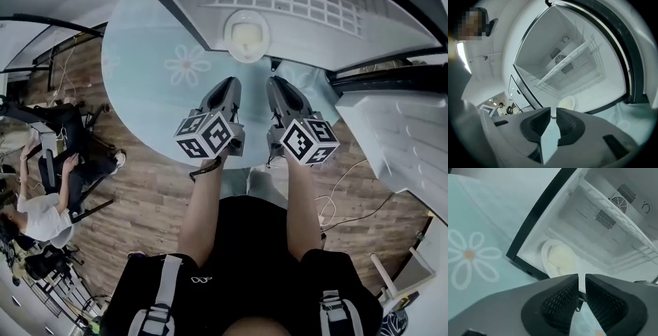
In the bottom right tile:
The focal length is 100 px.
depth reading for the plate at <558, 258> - 25.4 centimeters
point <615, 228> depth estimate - 34.4 centimeters
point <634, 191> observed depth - 24.9 centimeters
